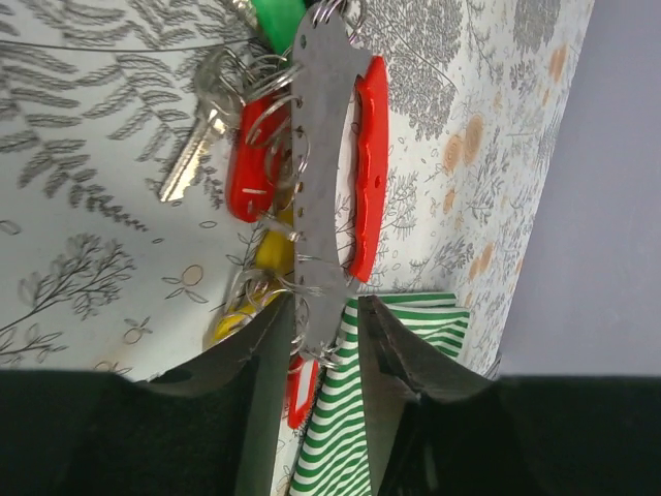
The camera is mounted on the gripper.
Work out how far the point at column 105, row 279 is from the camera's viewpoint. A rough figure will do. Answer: 12 cm.
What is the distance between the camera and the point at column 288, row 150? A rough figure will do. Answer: 15 cm.
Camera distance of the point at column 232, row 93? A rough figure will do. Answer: 14 cm.
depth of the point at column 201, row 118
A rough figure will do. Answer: 13 cm.
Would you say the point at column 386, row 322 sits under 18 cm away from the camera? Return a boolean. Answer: True
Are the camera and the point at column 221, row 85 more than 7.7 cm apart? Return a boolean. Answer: True
